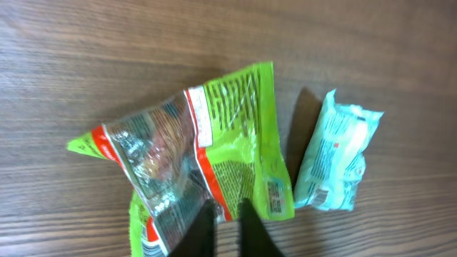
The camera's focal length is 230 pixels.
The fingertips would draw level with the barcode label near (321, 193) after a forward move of 0.11 m.
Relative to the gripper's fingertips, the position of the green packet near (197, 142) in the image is higher.
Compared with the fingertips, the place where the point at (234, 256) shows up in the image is lower.
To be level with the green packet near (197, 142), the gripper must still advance 0.08 m.
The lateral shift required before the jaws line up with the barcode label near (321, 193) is 0.09 m right.
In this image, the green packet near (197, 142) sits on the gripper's left.
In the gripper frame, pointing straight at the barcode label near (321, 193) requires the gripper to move down.
